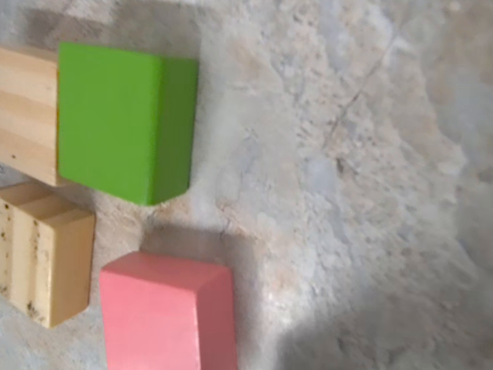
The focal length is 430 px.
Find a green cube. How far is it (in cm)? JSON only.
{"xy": [124, 94], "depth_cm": 9.2}
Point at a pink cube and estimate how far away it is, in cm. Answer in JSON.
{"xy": [167, 300], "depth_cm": 9.7}
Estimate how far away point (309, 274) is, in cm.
9.5
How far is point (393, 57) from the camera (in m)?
0.08
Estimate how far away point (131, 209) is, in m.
0.12
